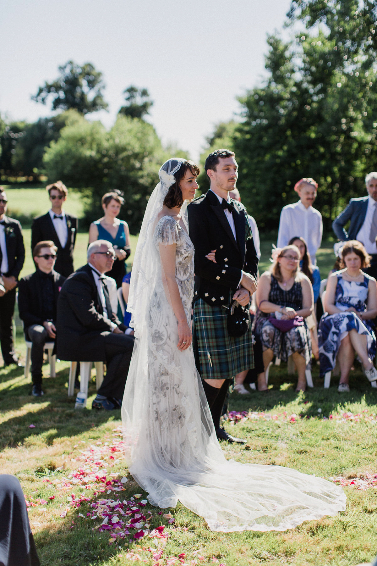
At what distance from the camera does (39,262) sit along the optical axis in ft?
19.8

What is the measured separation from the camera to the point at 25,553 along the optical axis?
187cm

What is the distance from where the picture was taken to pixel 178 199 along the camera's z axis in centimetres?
321

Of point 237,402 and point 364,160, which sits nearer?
point 237,402

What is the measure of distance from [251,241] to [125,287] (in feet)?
7.47

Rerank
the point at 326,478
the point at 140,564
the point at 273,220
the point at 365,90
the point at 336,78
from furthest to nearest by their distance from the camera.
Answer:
the point at 273,220 → the point at 336,78 → the point at 365,90 → the point at 326,478 → the point at 140,564

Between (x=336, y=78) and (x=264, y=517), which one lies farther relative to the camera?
(x=336, y=78)

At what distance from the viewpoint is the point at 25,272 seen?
16.5m

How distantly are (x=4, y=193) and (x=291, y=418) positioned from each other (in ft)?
15.2

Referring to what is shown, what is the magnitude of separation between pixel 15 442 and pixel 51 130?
184 feet

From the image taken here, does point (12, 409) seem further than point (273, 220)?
No

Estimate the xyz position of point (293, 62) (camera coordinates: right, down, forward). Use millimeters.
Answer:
(4893, -10248, 21969)

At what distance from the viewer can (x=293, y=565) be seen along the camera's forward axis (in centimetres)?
231

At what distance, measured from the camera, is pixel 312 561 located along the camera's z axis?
2.35 metres

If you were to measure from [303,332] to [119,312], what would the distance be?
245 cm

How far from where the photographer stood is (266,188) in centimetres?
2205

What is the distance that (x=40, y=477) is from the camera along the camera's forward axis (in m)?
3.44

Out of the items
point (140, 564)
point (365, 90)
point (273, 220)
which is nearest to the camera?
point (140, 564)

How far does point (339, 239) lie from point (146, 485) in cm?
471

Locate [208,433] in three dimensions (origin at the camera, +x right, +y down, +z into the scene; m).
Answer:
(0.14, 1.09, 3.43)

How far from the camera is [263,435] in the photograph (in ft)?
13.2

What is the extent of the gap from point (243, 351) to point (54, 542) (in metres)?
1.84

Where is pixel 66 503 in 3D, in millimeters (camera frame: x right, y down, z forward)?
(-781, 1415, 3025)
